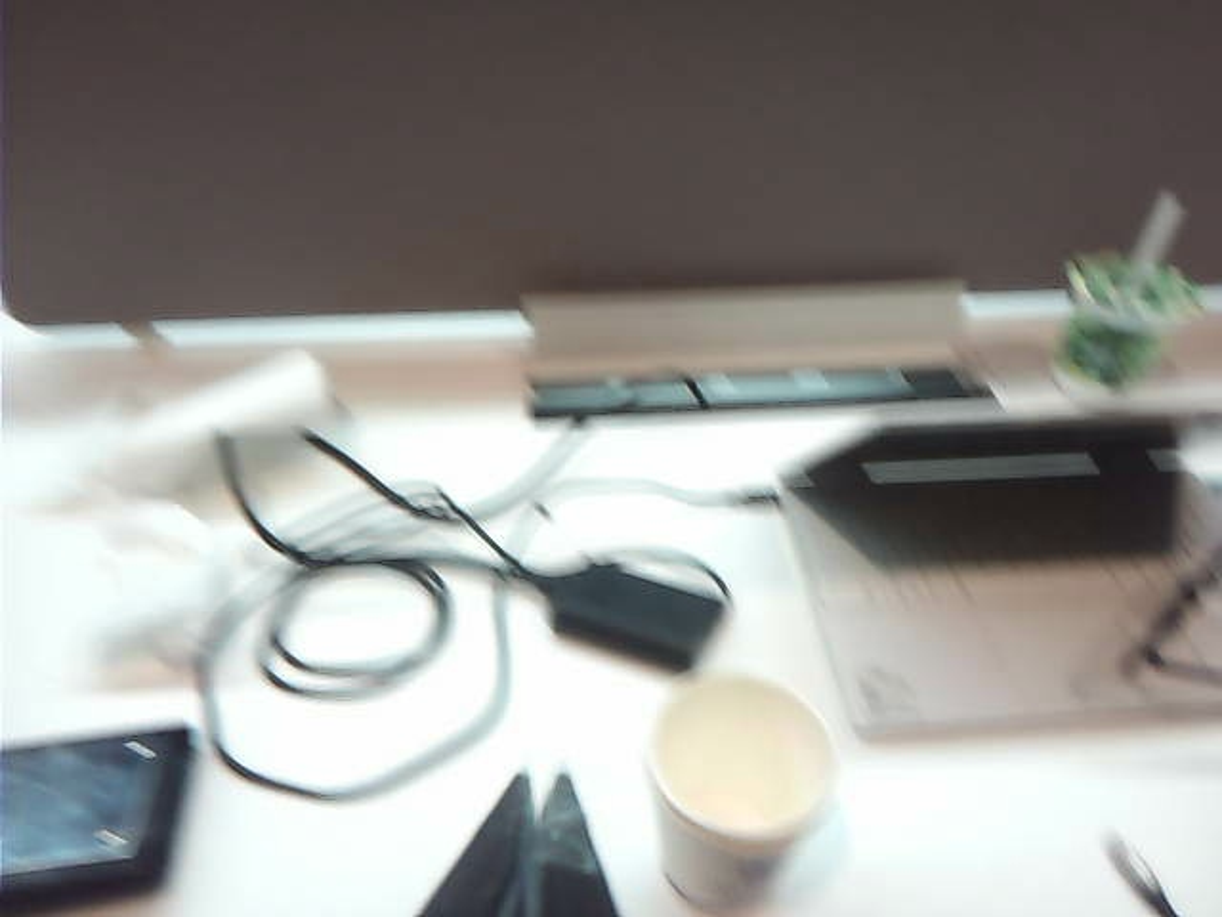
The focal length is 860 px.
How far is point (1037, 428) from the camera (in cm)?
65.4
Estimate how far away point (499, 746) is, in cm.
44.3
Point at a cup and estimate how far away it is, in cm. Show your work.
Pixel: (741, 784)
Endpoints: (654, 801), (835, 776)
Span in the image = sqrt((835 - 654)^2 + (801 - 776)^2) = 183 px
Actual span: about 7.0 cm
Distance = focal length * actual span / span in the image = 860 * 7.0 / 183 = 32.9 cm
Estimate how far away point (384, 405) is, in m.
0.679
